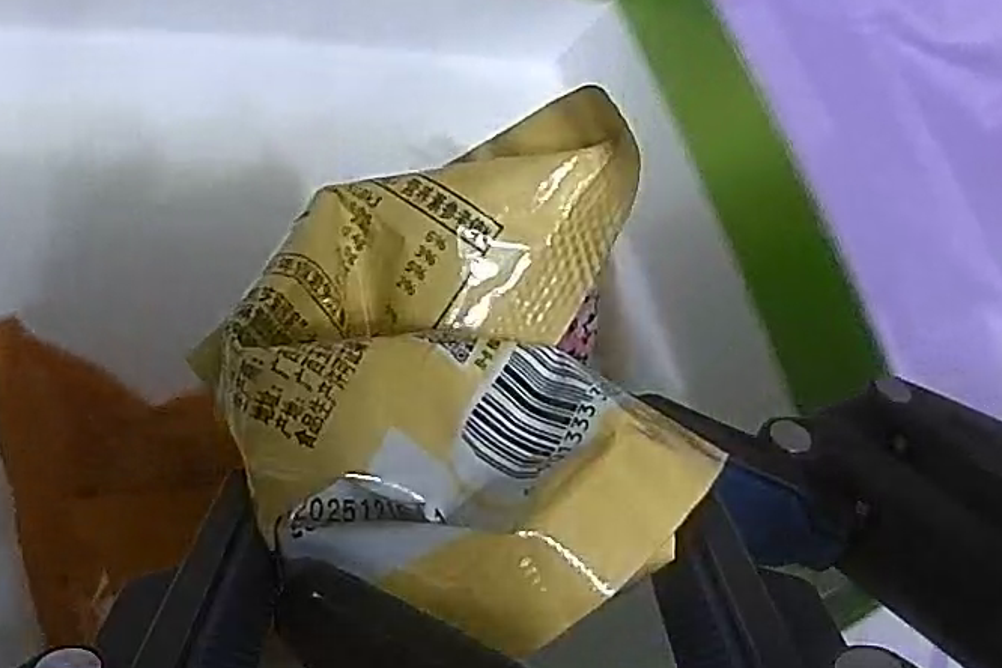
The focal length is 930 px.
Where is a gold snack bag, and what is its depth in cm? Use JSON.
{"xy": [408, 417], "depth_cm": 10.1}
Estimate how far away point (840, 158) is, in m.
0.39
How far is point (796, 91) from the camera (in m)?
0.39
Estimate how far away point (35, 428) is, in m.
0.16
